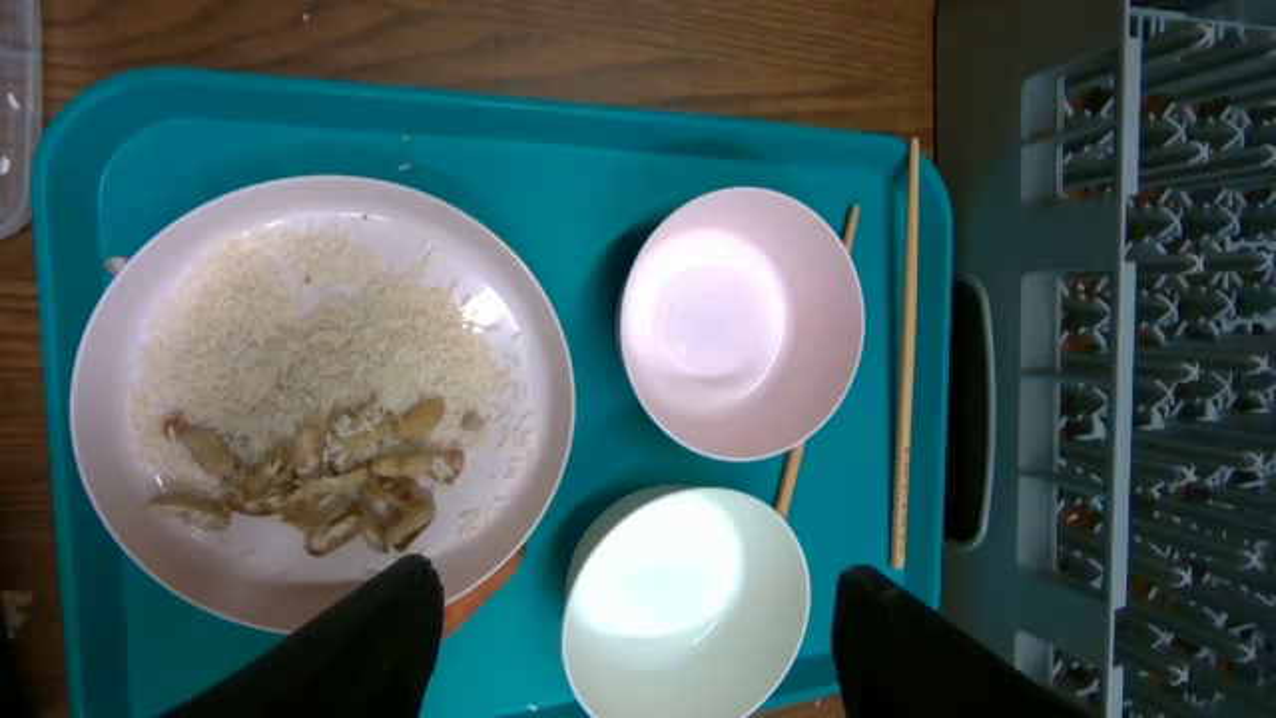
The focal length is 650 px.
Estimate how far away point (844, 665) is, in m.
0.093
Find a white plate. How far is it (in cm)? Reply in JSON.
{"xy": [242, 569], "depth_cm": 26.5}
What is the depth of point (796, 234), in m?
0.302
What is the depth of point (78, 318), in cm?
24.1
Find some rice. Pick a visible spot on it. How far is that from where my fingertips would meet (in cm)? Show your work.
Where the fingertips would meet: at (633, 590), depth ≈ 9.5 cm
Rice: at (300, 336), depth ≈ 26.3 cm
Forward = object depth - fingertip depth = 26.3 - 9.5 = 16.8 cm
Right of the fingertips ≈ -13.8 cm
Down from the fingertips ≈ -4.4 cm
Total distance = sqrt(forward^2 + right^2 + down^2) = sqrt(16.8^2 + (-13.8)^2 + (-4.4)^2) = 22.2 cm
